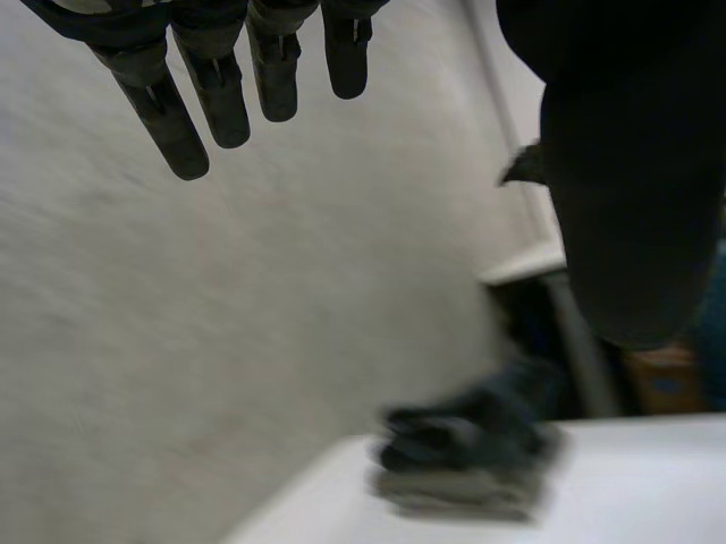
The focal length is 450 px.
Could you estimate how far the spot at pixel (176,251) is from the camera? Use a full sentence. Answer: The camera's distance to the spot at pixel (176,251) comes out to 75 centimetres.
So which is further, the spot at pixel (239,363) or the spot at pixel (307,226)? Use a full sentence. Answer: Of the pair the spot at pixel (239,363) and the spot at pixel (307,226), the one farther out is the spot at pixel (307,226).
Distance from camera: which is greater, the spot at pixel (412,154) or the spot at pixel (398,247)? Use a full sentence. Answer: Looking at the spot at pixel (412,154) and the spot at pixel (398,247), the one further back is the spot at pixel (412,154).
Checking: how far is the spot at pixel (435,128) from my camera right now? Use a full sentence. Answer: The spot at pixel (435,128) has a depth from the camera of 176 centimetres.
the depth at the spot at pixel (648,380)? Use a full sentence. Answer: The spot at pixel (648,380) has a depth from the camera of 155 centimetres.
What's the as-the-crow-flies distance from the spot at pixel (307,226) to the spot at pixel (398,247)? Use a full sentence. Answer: distance from the spot at pixel (307,226) to the spot at pixel (398,247) is roughly 37 centimetres
